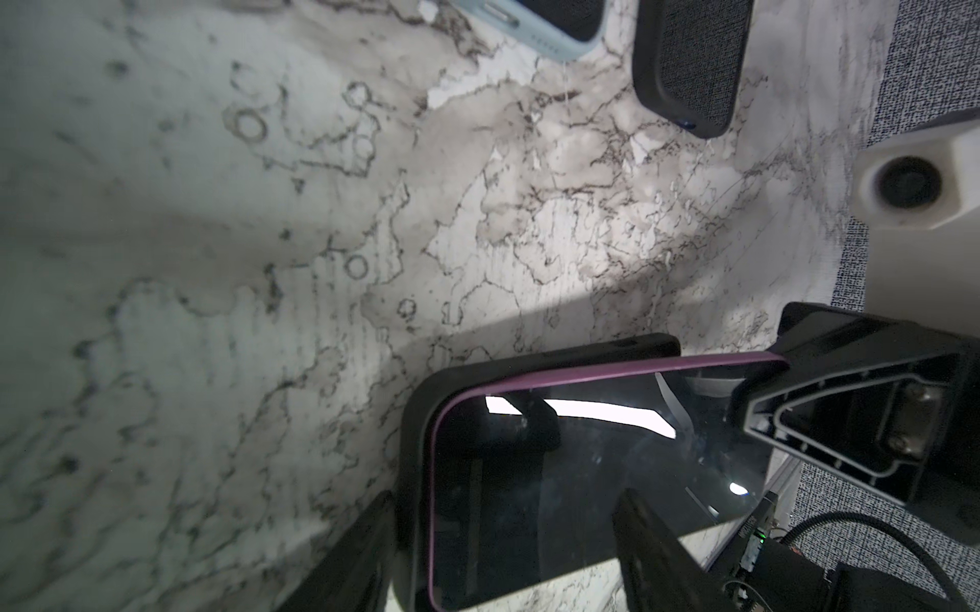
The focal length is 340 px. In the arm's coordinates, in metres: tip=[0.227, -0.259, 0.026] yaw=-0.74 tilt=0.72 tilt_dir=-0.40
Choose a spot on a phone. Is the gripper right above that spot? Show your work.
Phone: pixel (556, 26)
Where the gripper would land: (486, 497)
Error right in the picture: about 0.028 m
Error up in the picture: about 0.119 m
Picture right, in the arm's axes = (cos(yaw), sin(yaw)) = (cos(-0.74), sin(-0.74)) = (0.738, -0.674)
Picture up, in the arm's axes = (-sin(yaw), cos(yaw)) = (0.674, 0.738)
Move = error right * picture right + error up * picture up = 0.028 * (0.738, -0.674) + 0.119 * (0.674, 0.738) = (0.101, 0.069) m
New position = tip + move = (0.227, -0.259) + (0.101, 0.069) = (0.328, -0.190) m
Length of the move = sqrt(0.101^2 + 0.069^2) = 0.122 m
Lined up (within 0.02 m)? 0.122 >= 0.02, so no
